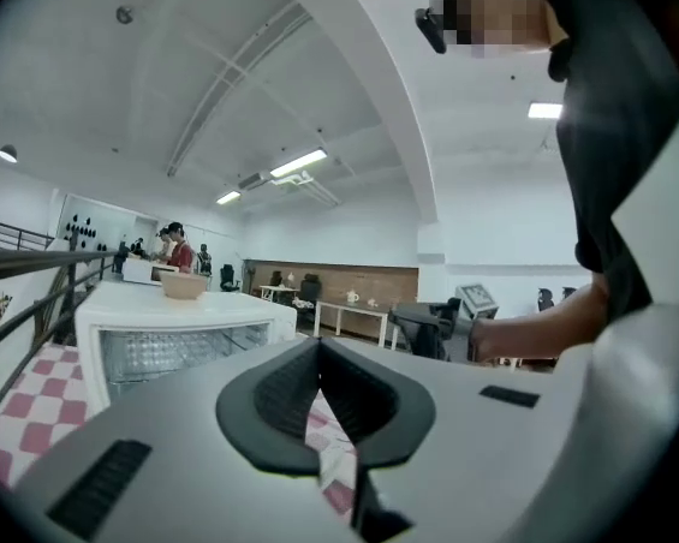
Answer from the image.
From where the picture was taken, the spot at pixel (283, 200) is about 4.795 m away.
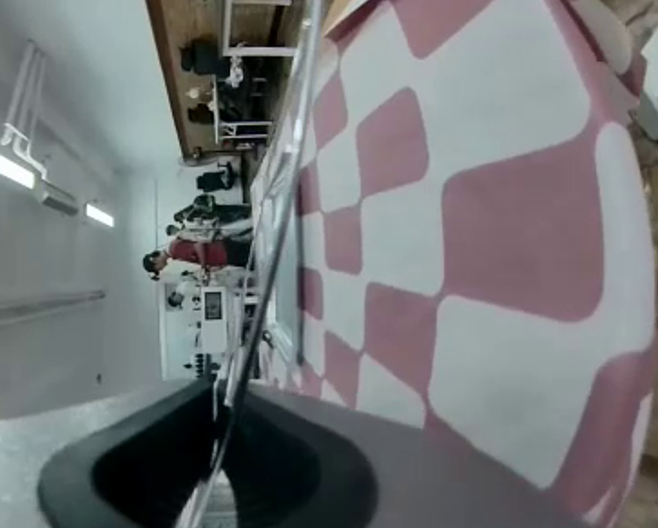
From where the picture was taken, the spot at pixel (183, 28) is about 2.100 m away.
